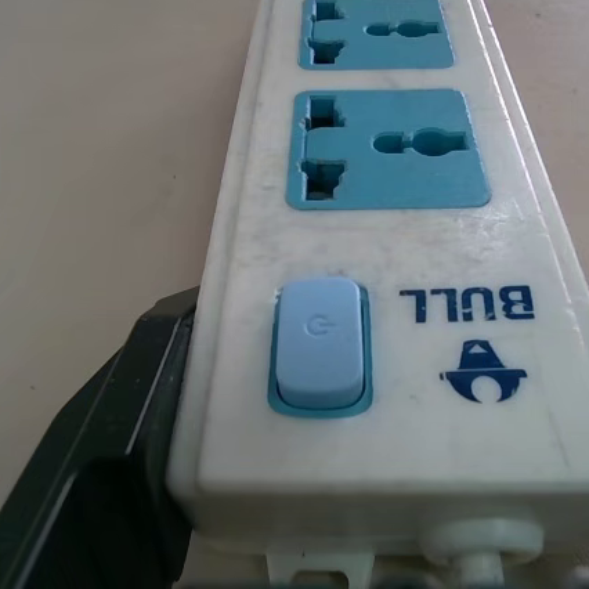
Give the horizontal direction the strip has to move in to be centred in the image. Left.
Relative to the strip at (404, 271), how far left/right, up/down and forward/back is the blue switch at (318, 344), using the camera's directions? 12 millimeters to the left / 9 millimeters down / 9 millimeters back.
